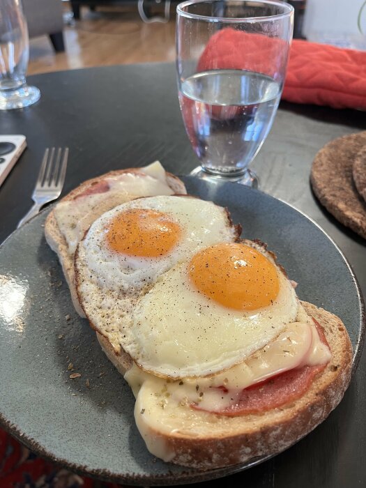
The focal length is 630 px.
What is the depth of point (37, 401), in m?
0.302
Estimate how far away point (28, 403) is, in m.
0.300
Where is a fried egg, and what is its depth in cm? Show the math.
Pixel: (211, 312)
Opposite edges: (130, 354), (284, 273)
Apparent size = √((284 − 130)² + (354 − 273)²) = 174 px
Physical size ≈ 8.9 cm
Distance = focal length × physical size ÷ apparent size = 630 × 8.9 ÷ 174 = 32.2 cm
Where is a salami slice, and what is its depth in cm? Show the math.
Pixel: (273, 388)
Opposite edges: (195, 408), (326, 344)
Apparent size = √((326 − 195)² + (408 − 344)²) = 146 px
Physical size ≈ 7.0 cm
Distance = focal length × physical size ÷ apparent size = 630 × 7.0 ÷ 146 = 30.2 cm
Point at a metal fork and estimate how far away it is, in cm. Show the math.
Pixel: (48, 180)
Opposite edges: (18, 228), (65, 147)
Apparent size = √((65 − 18)² + (228 − 147)²) = 94 px
Physical size ≈ 7.1 cm
Distance = focal length × physical size ÷ apparent size = 630 × 7.1 ÷ 94 = 47.6 cm
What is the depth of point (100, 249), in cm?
36.8
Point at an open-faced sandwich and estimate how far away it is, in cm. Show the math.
Pixel: (206, 331)
Opposite edges: (56, 210), (300, 436)
Apparent size = √((300 − 56)² + (436 − 210)²) = 333 px
Physical size ≈ 16.8 cm
Distance = focal length × physical size ÷ apparent size = 630 × 16.8 ÷ 333 = 31.8 cm
